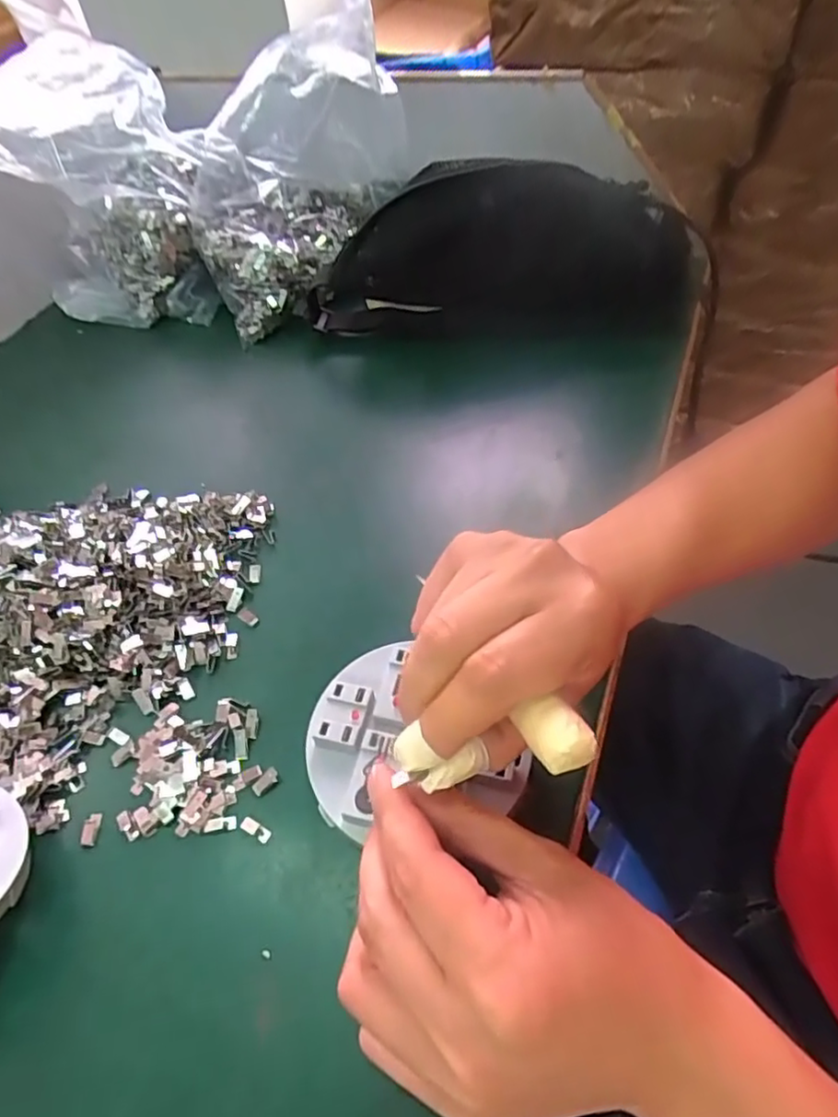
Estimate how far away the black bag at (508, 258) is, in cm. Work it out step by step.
Opposite edges: (315, 288), (709, 280)
True span ≈ 30.4 cm
Apparent span = sqrt((709 - 315)^2 + (288 - 280)^2) = 394 px
Focal length ≈ 630 px
Depth = focal length * true span / apparent span = 630 * 30.4 / 394 = 48.6 cm
